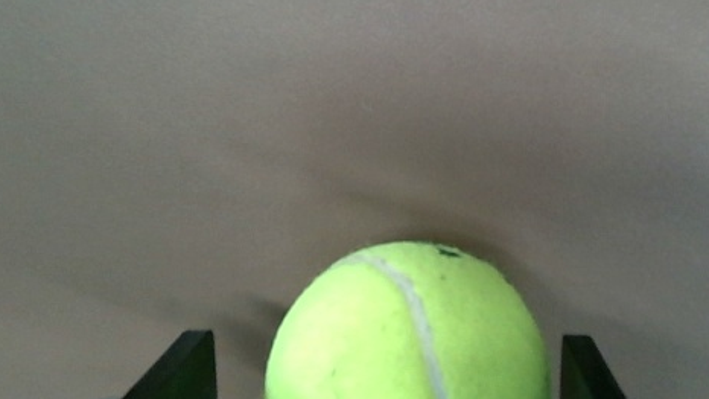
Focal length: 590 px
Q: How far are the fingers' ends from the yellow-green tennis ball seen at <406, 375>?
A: 0.050 m.
